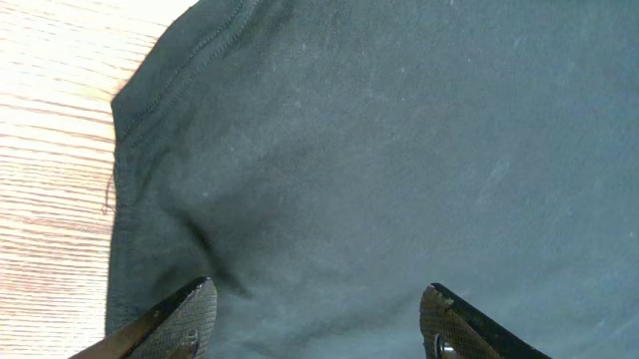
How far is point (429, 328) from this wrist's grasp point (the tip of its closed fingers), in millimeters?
32

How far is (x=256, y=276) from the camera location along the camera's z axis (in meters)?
0.222

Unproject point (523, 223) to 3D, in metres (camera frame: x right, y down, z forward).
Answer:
(0.168, 0.036, 0.267)

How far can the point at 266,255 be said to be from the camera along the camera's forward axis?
0.724 feet

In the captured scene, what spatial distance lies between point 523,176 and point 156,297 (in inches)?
11.20

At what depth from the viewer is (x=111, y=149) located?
185mm

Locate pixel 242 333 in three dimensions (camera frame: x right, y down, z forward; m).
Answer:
(-0.056, 0.109, 0.229)

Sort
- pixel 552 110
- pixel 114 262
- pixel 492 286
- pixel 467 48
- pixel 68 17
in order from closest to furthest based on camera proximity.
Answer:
pixel 68 17, pixel 114 262, pixel 467 48, pixel 552 110, pixel 492 286

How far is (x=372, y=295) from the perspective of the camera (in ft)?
0.811

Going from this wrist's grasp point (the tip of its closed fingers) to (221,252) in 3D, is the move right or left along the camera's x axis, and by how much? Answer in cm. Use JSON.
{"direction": "left", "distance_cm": 6.5}

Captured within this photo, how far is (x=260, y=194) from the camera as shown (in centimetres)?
21.1

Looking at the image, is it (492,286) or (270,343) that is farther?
(492,286)

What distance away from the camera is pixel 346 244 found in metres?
0.233

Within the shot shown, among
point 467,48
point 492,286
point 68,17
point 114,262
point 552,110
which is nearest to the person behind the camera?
point 68,17

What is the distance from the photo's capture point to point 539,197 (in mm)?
266

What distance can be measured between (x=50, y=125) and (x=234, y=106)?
9.9 centimetres

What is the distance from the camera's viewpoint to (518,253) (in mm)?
273

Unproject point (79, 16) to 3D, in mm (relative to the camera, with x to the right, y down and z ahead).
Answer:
(-127, -87, 169)

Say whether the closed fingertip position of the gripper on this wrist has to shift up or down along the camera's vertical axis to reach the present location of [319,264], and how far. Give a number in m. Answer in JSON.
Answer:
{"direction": "down", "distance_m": 0.026}

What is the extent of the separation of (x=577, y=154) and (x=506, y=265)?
0.109 m

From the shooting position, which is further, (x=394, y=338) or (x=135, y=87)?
(x=394, y=338)

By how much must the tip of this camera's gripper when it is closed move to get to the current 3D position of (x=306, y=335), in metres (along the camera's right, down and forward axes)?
(-0.010, 0.082, 0.146)

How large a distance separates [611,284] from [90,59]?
455 millimetres

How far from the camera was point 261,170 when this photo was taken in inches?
8.18

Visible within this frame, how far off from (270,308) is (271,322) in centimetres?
1.1

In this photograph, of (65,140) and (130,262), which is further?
(130,262)

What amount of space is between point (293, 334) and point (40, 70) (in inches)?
8.86
